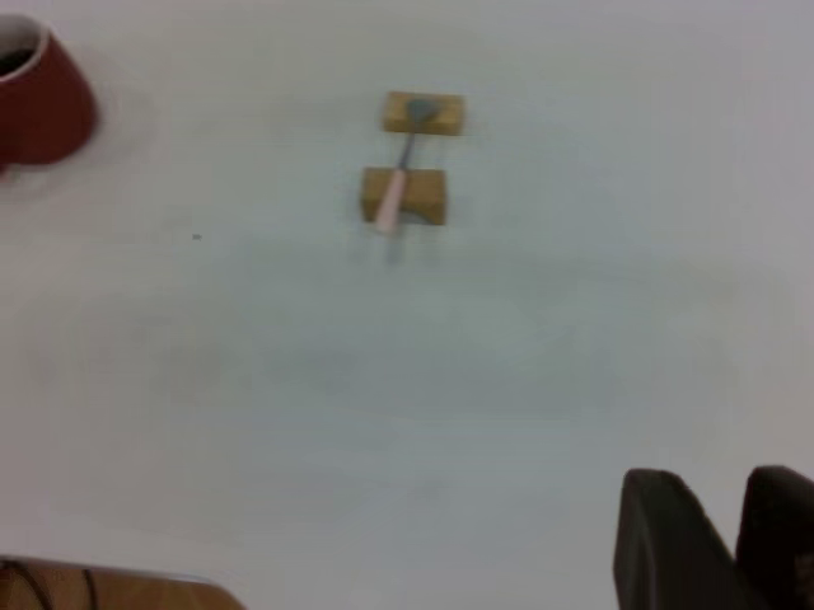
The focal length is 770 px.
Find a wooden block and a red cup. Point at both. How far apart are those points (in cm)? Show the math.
Wooden block: at (448, 123), depth ≈ 58.6 cm
Red cup: at (48, 117), depth ≈ 57.9 cm
Difference in the image plane ≈ 29.6 cm
Depth difference = 58.6 - 57.9 = 0.7 cm
Total distance = √(difference in the image plane² + depth difference²) = √(29.6² + 0.7²) = 29.6 cm
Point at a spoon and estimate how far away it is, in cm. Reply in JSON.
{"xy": [422, 108], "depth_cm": 58.9}
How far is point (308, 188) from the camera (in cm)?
58.0
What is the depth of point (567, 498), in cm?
45.4
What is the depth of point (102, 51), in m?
0.665
